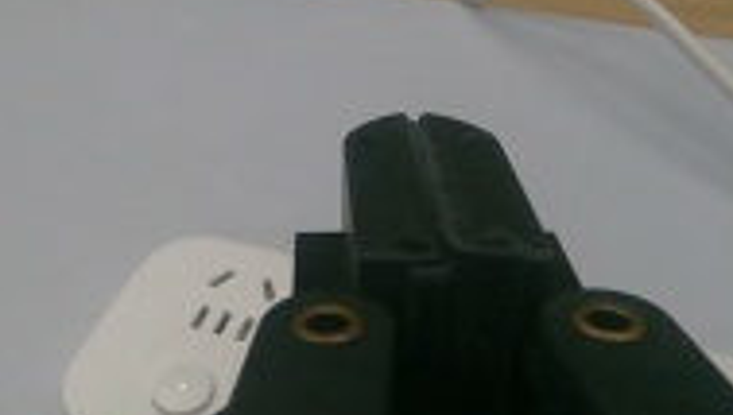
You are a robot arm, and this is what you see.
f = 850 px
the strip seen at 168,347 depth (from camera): 21.5 centimetres
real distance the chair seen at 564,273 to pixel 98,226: not found
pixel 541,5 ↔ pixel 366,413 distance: 37.8 centimetres
